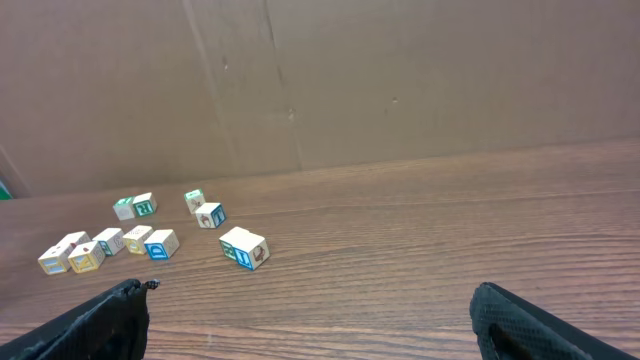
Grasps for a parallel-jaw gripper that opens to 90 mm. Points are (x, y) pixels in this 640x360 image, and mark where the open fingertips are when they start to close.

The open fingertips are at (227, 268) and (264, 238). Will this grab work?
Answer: Yes

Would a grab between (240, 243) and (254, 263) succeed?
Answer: No

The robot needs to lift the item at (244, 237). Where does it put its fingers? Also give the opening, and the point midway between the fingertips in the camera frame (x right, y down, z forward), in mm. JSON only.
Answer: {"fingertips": [[211, 265], [276, 239]], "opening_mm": 89, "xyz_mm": [-95, 96, 427]}

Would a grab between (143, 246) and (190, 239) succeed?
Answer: No

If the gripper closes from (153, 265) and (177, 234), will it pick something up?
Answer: Yes

